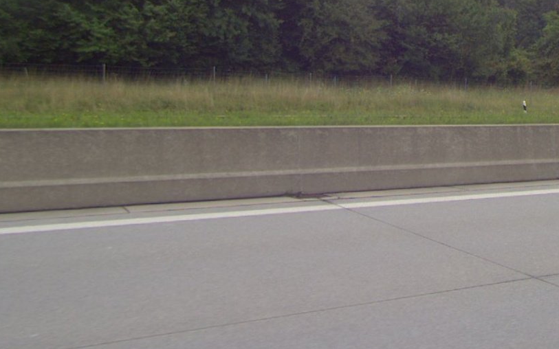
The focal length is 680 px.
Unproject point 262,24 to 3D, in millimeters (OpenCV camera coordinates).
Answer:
(-1091, -9401, 44077)

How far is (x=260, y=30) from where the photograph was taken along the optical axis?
142 feet

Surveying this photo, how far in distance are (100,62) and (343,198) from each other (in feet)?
116

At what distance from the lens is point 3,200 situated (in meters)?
8.77

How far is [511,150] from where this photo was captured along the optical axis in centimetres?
1158

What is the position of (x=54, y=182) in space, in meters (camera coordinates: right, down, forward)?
(-2.72, 0.06, 8.98)

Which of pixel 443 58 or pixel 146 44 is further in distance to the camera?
pixel 443 58

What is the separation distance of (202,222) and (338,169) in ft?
9.98

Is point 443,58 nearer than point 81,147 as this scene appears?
No

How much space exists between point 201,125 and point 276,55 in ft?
121

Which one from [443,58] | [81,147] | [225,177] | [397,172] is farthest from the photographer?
[443,58]

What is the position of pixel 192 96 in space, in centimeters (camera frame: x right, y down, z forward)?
(-386, -345, 3174)

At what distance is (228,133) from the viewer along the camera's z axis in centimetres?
978

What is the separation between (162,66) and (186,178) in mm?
32928

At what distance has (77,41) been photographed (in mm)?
38402

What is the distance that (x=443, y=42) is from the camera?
49589 mm

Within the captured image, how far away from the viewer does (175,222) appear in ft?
25.9

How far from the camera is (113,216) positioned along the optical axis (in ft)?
26.2

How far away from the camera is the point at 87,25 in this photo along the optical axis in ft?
125

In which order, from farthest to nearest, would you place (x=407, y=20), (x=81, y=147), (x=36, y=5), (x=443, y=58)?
(x=443, y=58), (x=407, y=20), (x=36, y=5), (x=81, y=147)

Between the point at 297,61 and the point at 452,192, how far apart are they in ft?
123

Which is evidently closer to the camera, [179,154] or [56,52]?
[179,154]

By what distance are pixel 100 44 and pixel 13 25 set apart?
5013 millimetres
